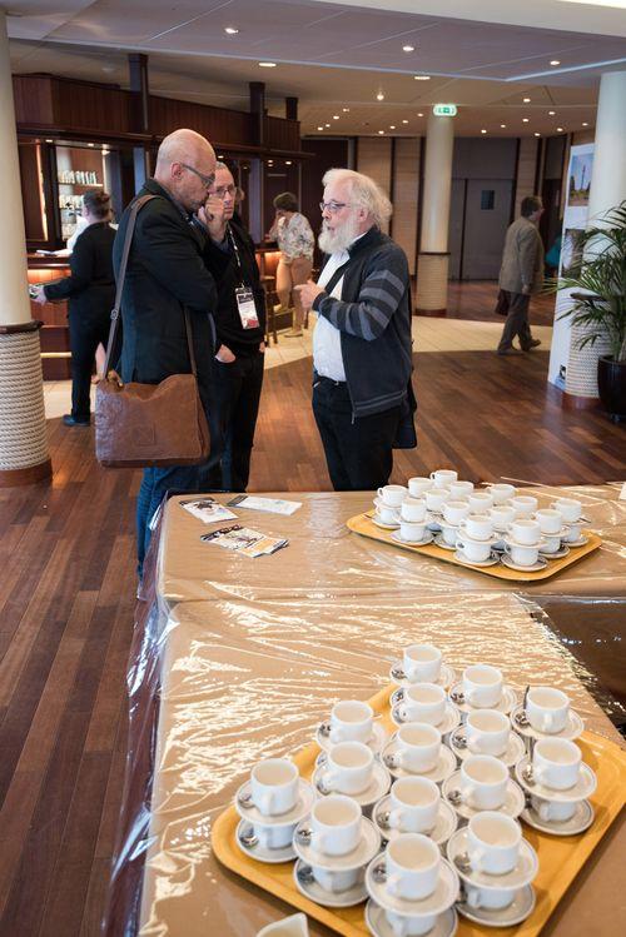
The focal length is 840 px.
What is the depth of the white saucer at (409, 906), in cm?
97.7
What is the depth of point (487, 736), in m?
1.211
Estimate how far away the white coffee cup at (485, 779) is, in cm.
111.6
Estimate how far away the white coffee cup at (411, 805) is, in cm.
106.8
